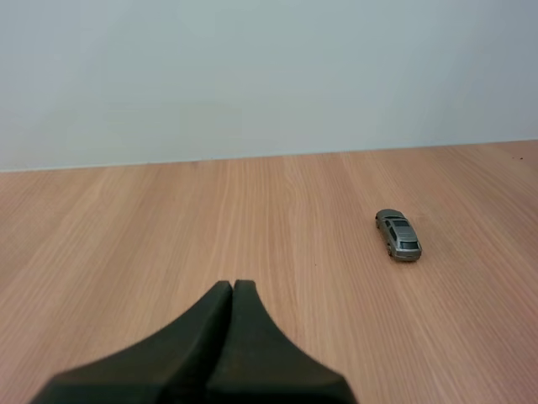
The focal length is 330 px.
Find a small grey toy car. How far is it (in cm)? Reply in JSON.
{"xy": [397, 235], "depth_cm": 30.0}
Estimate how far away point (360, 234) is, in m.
0.335
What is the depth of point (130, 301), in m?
0.277
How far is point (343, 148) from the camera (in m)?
0.486
